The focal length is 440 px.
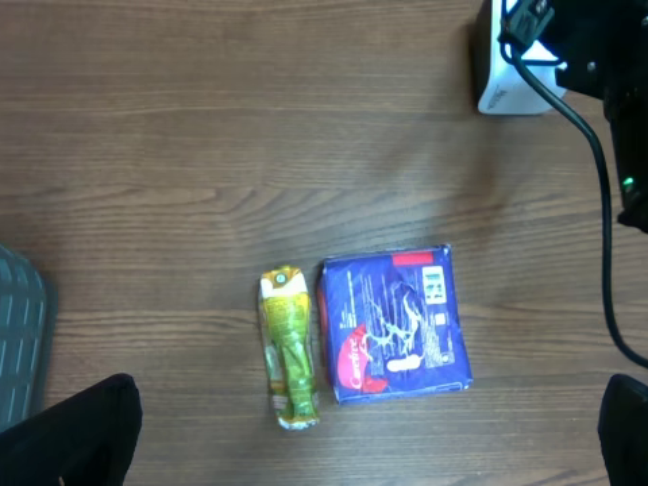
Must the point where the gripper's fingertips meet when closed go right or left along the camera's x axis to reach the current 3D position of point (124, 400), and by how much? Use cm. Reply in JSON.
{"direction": "left", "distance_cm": 4.9}

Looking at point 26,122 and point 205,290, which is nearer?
point 205,290

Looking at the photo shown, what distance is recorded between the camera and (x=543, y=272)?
1.461 feet

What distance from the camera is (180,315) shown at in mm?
434

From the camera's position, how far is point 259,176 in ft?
1.517

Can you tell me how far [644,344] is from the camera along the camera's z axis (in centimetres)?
43.1

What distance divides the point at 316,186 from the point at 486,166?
0.615 feet

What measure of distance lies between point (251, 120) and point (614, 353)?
454 millimetres

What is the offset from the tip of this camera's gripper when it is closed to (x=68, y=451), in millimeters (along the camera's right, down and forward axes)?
(-52, 2, -16)

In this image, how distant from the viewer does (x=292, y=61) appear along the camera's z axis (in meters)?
0.488

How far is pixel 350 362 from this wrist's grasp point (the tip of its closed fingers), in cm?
28.3

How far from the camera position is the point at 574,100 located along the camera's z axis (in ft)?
1.585

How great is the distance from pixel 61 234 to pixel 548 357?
50.1 cm

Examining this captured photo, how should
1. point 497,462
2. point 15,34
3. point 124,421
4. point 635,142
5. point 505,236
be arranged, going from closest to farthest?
1. point 124,421
2. point 635,142
3. point 497,462
4. point 505,236
5. point 15,34

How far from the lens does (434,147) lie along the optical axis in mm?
471

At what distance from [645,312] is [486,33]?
342 mm

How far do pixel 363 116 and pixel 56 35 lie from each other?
13.32 inches

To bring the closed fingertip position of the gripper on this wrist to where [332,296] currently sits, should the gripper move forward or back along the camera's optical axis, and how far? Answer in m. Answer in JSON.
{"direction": "forward", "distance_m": 0.288}

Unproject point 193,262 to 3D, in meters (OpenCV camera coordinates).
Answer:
(-0.127, 0.019, 0.444)

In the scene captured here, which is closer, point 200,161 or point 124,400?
point 124,400

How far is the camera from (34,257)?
44.5 cm

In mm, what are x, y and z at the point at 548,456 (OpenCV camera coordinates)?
(221, 211, 410)

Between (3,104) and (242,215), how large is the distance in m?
0.269

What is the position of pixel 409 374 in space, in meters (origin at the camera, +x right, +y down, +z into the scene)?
(0.073, 0.112, 0.367)

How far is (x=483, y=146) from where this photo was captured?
0.472 metres

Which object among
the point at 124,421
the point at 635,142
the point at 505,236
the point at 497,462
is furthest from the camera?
the point at 505,236
